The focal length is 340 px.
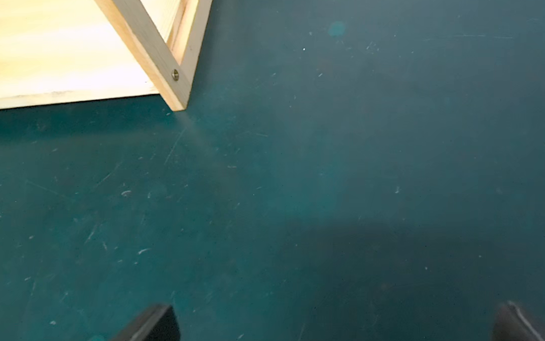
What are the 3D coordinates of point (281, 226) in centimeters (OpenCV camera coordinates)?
(0.6, 2.6, 17.8)

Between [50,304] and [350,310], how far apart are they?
0.14 metres

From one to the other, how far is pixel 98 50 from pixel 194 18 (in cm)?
6.5

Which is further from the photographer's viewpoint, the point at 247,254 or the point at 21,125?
the point at 21,125

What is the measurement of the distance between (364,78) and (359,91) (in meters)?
0.01

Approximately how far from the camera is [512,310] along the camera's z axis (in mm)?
86

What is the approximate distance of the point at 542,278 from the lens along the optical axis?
0.14m

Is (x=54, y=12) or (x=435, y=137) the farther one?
(x=54, y=12)

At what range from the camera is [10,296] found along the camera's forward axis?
19.2 cm

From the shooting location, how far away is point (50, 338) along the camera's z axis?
0.18 meters

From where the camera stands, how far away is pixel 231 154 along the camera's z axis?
0.671 ft

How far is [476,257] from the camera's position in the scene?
0.15 metres

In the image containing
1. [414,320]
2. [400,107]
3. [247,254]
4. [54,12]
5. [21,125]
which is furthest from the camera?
[54,12]

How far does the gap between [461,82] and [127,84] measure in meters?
0.21

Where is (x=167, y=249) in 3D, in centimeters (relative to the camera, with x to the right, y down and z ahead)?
(-5.0, 3.6, 18.6)

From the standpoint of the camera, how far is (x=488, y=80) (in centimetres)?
19.5

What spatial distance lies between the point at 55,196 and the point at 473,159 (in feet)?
0.78

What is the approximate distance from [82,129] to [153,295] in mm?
120

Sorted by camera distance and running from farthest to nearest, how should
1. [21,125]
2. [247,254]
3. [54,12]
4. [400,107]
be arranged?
[54,12] > [21,125] > [400,107] > [247,254]

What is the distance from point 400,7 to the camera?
0.24 metres

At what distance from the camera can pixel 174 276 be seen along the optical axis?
0.18 metres

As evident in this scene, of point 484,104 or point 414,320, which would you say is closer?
point 414,320

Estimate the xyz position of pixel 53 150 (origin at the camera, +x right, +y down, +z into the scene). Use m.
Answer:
(-0.132, -0.013, 0.234)
